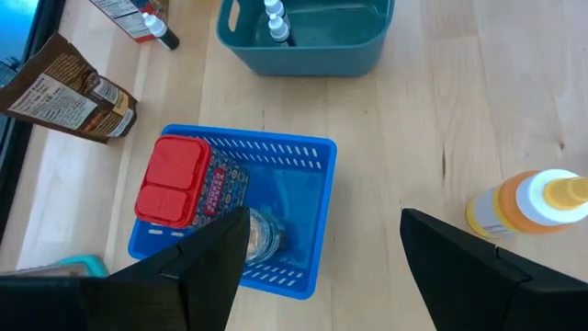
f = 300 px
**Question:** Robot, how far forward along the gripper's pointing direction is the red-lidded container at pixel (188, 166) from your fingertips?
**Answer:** Around 10.2 cm forward.

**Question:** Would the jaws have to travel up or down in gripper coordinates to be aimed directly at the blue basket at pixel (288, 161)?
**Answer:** The gripper should go down.

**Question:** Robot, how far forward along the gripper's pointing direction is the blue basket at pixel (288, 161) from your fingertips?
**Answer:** Around 15.4 cm forward.

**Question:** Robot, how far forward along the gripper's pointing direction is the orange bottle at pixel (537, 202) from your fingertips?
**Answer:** Around 3.6 cm forward.

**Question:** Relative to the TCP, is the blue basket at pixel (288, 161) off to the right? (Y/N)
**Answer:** N

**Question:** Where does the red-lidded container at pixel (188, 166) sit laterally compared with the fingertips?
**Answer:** Should be 8.7 cm left.

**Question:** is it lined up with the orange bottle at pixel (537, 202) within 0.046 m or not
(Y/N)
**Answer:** N

